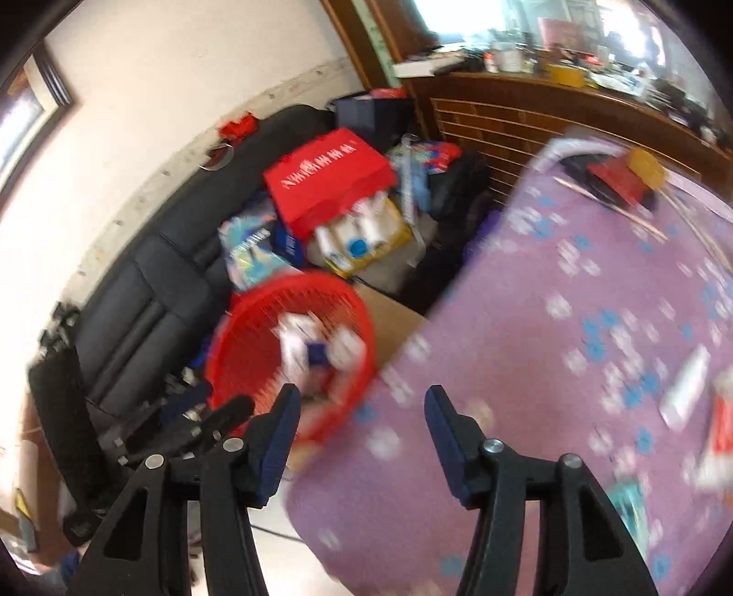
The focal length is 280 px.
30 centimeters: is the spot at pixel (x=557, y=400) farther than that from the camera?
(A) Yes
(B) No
(B) No
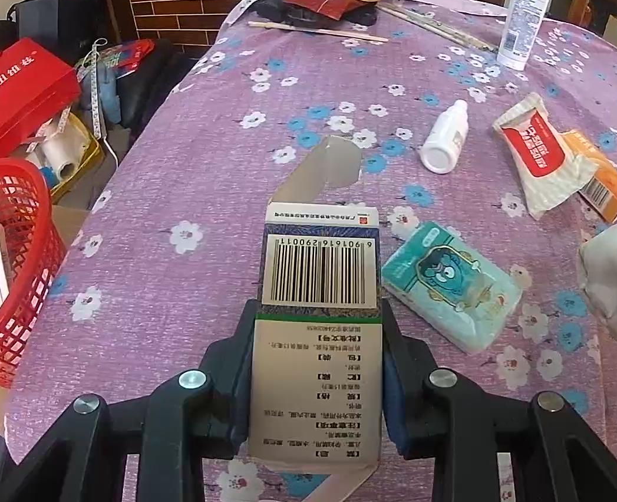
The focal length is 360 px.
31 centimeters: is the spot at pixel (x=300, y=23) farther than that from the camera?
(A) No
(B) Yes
(B) Yes
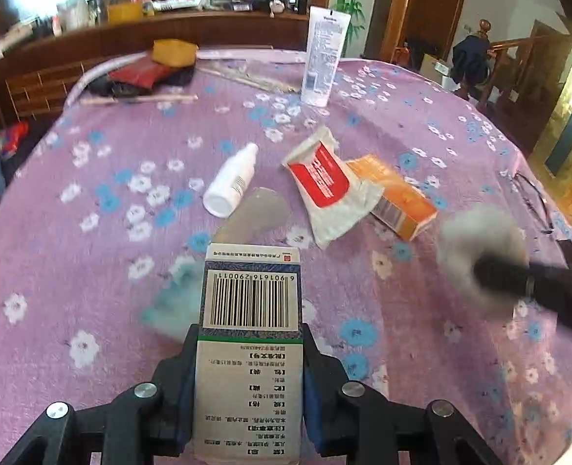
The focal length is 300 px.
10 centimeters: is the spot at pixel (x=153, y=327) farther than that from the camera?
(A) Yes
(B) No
(A) Yes
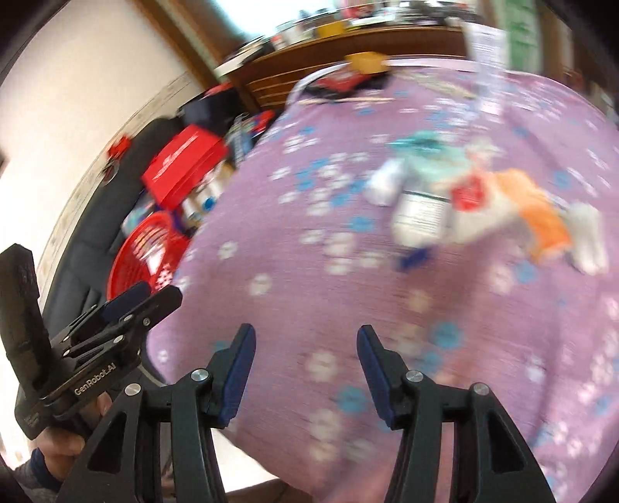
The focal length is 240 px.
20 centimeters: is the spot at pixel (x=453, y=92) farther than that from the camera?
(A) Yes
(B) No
(A) Yes
